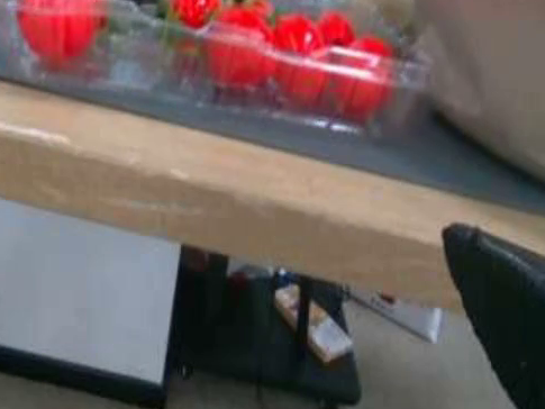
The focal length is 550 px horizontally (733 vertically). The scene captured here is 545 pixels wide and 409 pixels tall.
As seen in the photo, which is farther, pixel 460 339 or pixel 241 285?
pixel 460 339

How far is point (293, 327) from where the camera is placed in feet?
4.14

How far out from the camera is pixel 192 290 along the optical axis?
4.105 ft

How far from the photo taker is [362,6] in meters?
0.31

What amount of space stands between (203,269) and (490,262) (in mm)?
1215

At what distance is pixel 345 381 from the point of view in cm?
119.4

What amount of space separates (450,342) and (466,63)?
1.38m

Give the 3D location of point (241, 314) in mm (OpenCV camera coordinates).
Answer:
(-72, 189, 1246)

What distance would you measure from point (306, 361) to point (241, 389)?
0.482 feet

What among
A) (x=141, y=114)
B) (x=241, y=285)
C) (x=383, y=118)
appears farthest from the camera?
(x=241, y=285)

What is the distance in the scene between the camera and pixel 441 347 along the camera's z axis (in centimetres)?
151.3

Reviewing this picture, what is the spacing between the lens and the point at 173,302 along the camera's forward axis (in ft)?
3.25

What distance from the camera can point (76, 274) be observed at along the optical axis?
37.69 inches

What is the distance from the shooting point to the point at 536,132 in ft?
0.82

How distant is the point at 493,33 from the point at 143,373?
925 millimetres

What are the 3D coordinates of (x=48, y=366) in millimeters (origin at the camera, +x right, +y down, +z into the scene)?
(-439, 244, 1020)

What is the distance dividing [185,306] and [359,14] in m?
0.97

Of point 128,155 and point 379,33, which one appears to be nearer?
point 128,155

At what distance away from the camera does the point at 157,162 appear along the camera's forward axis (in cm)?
19.0

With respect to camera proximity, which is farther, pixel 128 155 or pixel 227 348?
pixel 227 348

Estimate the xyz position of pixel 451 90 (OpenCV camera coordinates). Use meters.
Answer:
(0.083, -0.040, 0.280)

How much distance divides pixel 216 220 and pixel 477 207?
0.11 meters

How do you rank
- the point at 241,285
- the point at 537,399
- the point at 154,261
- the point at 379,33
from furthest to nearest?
the point at 241,285, the point at 154,261, the point at 379,33, the point at 537,399
